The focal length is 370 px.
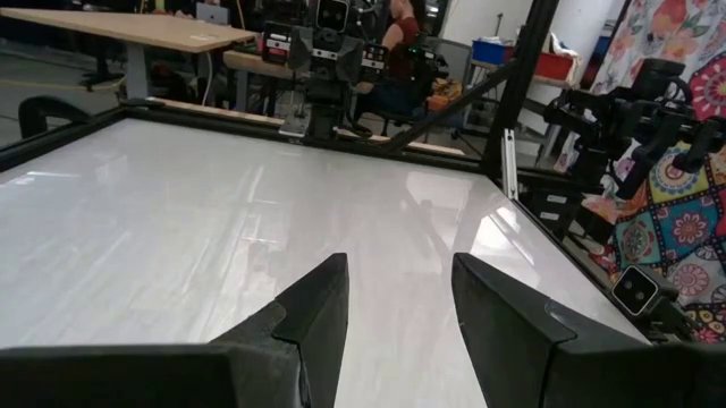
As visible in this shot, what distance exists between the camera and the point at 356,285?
1.249ft

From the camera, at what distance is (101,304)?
287 millimetres

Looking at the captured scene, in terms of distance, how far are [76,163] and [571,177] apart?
3.115ft

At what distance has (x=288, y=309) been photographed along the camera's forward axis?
7.0cm

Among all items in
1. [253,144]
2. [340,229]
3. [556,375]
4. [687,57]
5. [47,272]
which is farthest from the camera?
[687,57]

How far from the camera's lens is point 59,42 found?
3.768m

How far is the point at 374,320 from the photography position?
1.096 ft

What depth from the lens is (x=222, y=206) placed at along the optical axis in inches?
18.73

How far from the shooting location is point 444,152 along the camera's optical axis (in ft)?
2.729

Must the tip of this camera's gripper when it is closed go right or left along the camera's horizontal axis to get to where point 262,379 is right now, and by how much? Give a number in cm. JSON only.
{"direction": "left", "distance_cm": 2.3}

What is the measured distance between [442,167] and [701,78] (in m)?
2.379

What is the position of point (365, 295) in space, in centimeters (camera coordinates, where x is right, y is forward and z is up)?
(0.0, 36.6, -8.7)

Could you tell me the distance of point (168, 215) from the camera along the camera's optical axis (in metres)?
0.427

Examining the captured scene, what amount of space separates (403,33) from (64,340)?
2011 millimetres

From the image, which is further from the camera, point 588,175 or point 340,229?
point 588,175

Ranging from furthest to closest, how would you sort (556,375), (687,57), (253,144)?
(687,57)
(253,144)
(556,375)

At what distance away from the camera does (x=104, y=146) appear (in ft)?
1.855

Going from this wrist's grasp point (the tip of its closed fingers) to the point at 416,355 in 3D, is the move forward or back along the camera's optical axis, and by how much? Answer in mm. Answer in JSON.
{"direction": "forward", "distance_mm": 196}

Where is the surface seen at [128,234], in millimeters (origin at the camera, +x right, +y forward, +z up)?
(-246, 378, -27)

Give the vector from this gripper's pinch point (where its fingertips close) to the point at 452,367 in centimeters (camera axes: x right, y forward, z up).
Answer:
(6.1, 19.3, -11.3)

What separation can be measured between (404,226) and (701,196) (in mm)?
2599

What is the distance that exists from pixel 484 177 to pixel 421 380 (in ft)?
1.989

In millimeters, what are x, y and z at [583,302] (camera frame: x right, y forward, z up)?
(260, 435, -112)

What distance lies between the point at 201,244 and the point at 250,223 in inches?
2.85

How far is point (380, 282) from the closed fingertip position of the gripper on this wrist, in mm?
287

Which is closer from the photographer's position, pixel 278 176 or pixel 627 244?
pixel 278 176

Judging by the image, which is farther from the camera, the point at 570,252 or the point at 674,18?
the point at 674,18
